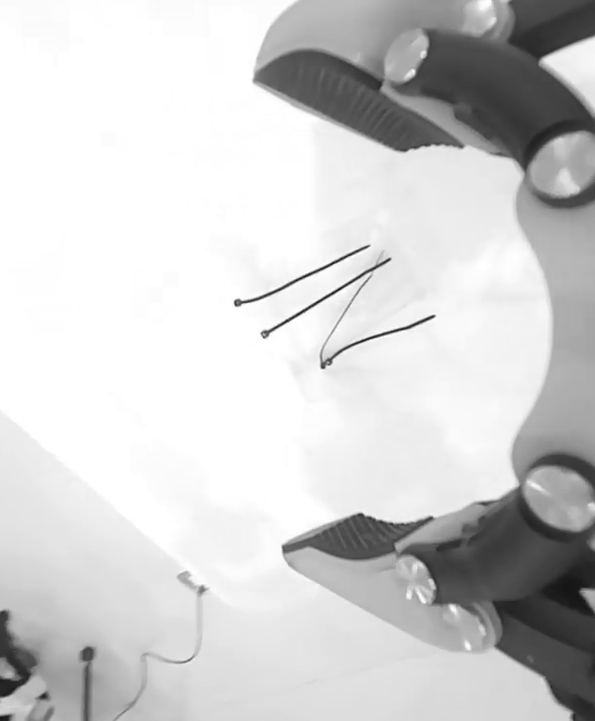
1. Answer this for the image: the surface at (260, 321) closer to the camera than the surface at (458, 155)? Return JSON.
{"answer": false}
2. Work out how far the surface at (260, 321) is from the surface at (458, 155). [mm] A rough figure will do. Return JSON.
{"answer_mm": 164}
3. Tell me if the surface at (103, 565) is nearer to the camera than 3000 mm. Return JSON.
{"answer": true}
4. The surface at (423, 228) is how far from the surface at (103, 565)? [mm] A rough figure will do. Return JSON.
{"answer_mm": 1842}
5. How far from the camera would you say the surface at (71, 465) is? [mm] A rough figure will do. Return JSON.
{"answer_mm": 421}
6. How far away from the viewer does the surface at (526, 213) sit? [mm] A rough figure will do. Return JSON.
{"answer_mm": 63}
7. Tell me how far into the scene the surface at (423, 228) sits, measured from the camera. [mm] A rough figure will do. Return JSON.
{"answer_mm": 273}
